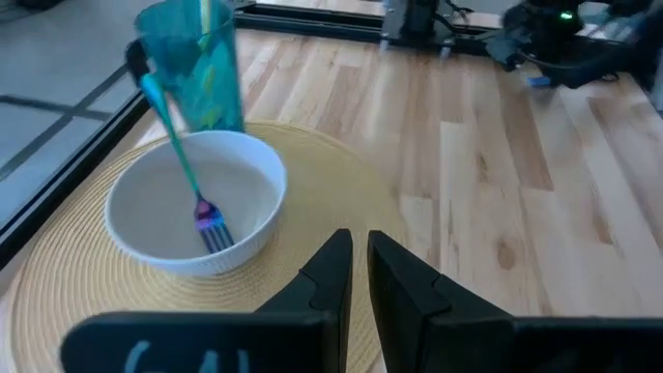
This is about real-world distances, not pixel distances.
Q1. I'd like to know the distance between point column 600, row 232 and point column 581, row 252.
A1. I'd say 1.6 inches.

Q2. How far is the teal-handled fork at column 192, row 184 from me, looking through this camera?
A2. Roughly 13.1 inches.

Q3. Of point column 353, row 192 and point column 74, row 25, which has the smaller depth?
A3. point column 353, row 192

Q4. What's the camera's distance to point column 481, row 187?
A4. The depth is 15.4 inches.

Q5. How far from the camera would you say point column 617, row 168 is?
A5. 16.4 inches.

Q6. depth from camera for point column 327, row 189
A6. Somewhere near 15.1 inches.

